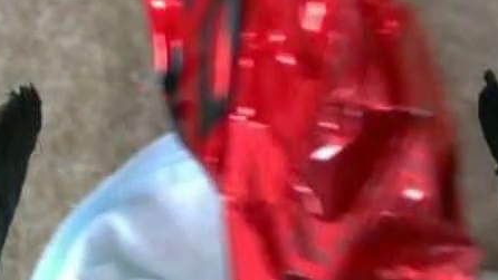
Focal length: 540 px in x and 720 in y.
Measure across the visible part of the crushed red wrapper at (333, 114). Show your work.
True span ≈ 4.6 cm
Edge pixels: (192, 150), (440, 88)
Span in pixels = √((440 − 192)² + (150 − 88)²) = 256 px
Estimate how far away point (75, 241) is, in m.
0.14
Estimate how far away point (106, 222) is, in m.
0.14
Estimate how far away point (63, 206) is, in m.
0.17
